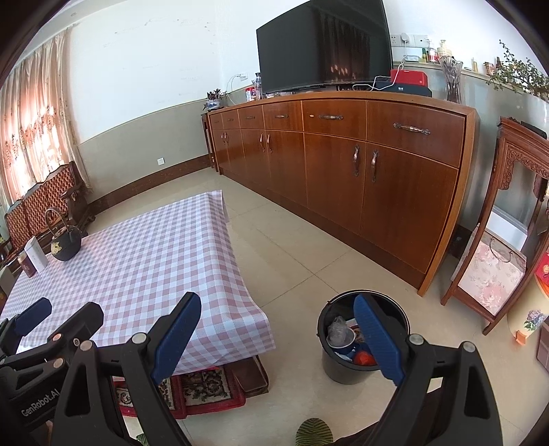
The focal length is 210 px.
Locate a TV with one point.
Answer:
(322, 45)

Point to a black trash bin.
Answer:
(357,370)

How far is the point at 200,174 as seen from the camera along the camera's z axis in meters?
2.528

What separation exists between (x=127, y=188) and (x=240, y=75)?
6.550ft

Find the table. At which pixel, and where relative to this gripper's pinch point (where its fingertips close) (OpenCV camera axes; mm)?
[144, 260], offset (-307, 19, 286)

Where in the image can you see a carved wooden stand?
[488, 204]

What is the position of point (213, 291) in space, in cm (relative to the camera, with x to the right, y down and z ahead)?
(-10.3, 8.9, 32.4)

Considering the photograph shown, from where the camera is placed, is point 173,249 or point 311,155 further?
point 311,155

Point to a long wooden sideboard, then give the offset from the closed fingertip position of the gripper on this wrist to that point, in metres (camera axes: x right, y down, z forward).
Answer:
(343, 161), offset (0.295, -0.373, 0.738)

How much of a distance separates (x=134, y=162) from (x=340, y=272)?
2.684m

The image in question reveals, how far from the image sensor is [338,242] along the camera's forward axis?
1.127 metres

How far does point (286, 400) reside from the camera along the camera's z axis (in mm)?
510

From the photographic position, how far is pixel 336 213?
1.056 meters

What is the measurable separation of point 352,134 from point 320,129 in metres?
0.182

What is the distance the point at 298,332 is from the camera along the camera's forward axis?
0.719m

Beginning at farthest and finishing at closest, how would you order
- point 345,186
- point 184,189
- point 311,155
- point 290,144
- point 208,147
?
1. point 208,147
2. point 184,189
3. point 290,144
4. point 311,155
5. point 345,186

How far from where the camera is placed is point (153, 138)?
2147 mm

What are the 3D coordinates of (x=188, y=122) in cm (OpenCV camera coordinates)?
(-116.1, -150.0, 230.3)

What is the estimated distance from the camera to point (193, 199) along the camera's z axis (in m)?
0.655

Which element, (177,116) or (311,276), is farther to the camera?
(177,116)

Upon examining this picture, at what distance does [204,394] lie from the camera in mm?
454

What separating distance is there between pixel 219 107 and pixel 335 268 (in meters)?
2.370
